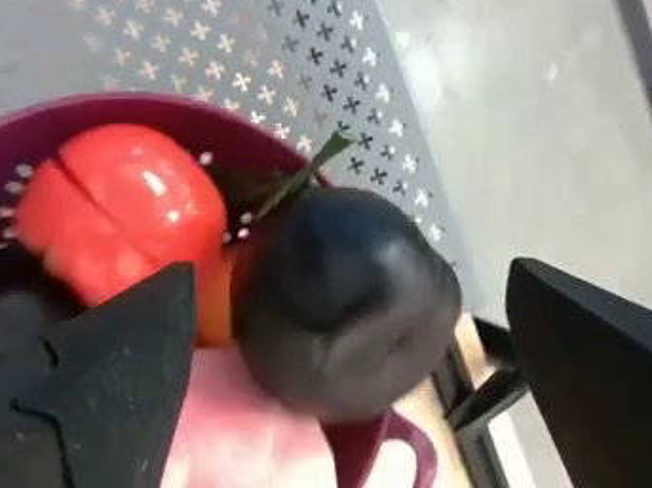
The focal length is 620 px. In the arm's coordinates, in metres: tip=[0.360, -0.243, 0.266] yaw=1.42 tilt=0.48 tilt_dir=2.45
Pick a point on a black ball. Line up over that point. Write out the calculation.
Black ball: at (341, 306)
Going straight down, the gripper lands at: (324, 278)
Offset right in the picture ≈ 0.003 m
Offset up in the picture ≈ -0.007 m
Picture right, in the arm's axes = (cos(yaw), sin(yaw)) = (cos(1.42), sin(1.42)) = (0.150, 0.989)
Picture up, in the arm's axes = (-sin(yaw), cos(yaw)) = (-0.989, 0.150)
Move = offset right · picture right + offset up · picture up = 0.003 · (0.150, 0.989) + (-0.007) · (-0.989, 0.150) = (0.007, 0.002) m
Goal = tip + move = (0.360, -0.243) + (0.007, 0.002) = (0.367, -0.241) m
Length of the move = √(0.007² + 0.002²) = 0.007 m
Lined up to begin with (within 0.02 m)? 0.007 < 0.02, so yes
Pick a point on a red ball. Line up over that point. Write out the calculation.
Red ball: at (115, 211)
Going straight down, the gripper lands at: (324, 278)
Offset right in the picture ≈ -0.046 m
Offset up in the picture ≈ 0.014 m
Picture right, in the arm's axes = (cos(yaw), sin(yaw)) = (cos(1.42), sin(1.42)) = (0.150, 0.989)
Picture up, in the arm's axes = (-sin(yaw), cos(yaw)) = (-0.989, 0.150)
Move = offset right · picture right + offset up · picture up = -0.046 · (0.150, 0.989) + 0.014 · (-0.989, 0.150) = (-0.021, -0.043) m
Goal = tip + move = (0.360, -0.243) + (-0.021, -0.043) = (0.339, -0.286) m
Length of the move = √((-0.021)² + (-0.043)²) = 0.048 m
Lined up to begin with (within 0.02 m)? 0.048 ≥ 0.02, so no
